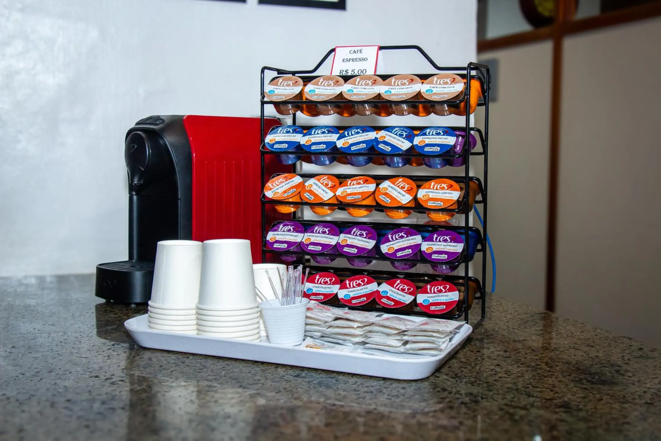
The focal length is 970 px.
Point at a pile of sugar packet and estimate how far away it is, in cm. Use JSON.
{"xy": [376, 332], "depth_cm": 98.8}
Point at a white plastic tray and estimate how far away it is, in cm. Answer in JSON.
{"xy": [293, 354], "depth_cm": 95.1}
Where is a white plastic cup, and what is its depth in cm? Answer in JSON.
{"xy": [176, 274], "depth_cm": 100.3}
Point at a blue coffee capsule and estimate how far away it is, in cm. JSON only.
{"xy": [435, 145], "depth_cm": 108.4}
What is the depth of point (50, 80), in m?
1.418
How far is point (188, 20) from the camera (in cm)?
143.0
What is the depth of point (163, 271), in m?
1.008
